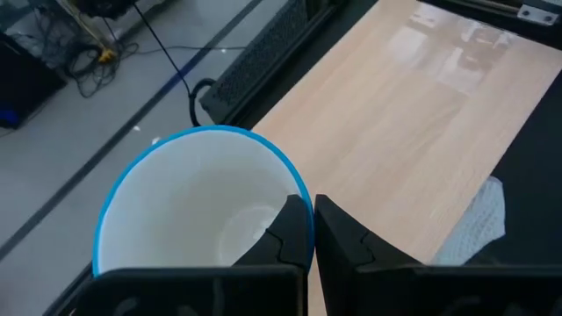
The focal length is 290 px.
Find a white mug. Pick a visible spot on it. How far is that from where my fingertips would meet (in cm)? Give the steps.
Where the fingertips would meet: pixel (309, 210), depth ~ 11.0 cm
White mug: pixel (196, 200), depth ~ 13.6 cm
Forward = object depth - fingertip depth = 13.6 - 11.0 = 2.6 cm
Right of the fingertips ~ -5.2 cm
Down from the fingertips ~ 0.0 cm
Straight-line distance = sqrt(forward**2 + right**2 + down**2) = sqrt(2.6**2 + (-5.2)**2 + 0.0**2) = 5.8 cm
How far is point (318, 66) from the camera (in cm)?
31.5
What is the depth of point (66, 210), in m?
1.481
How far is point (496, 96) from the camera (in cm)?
26.8
